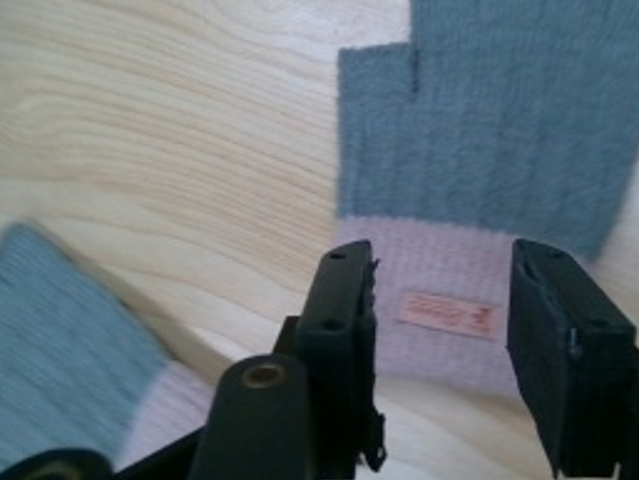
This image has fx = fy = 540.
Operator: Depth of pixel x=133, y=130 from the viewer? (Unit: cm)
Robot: Maybe 23.8 cm.
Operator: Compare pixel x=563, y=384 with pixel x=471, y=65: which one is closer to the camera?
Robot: Pixel x=563, y=384 sits closer.
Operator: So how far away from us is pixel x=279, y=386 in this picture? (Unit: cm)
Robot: Pixel x=279, y=386 sits about 7.0 cm away.
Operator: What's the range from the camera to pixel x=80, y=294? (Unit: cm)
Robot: Around 22.9 cm.
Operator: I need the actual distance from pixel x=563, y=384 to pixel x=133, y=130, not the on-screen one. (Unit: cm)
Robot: About 21.1 cm apart.
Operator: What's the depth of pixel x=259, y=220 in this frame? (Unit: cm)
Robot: 21.3 cm or so.
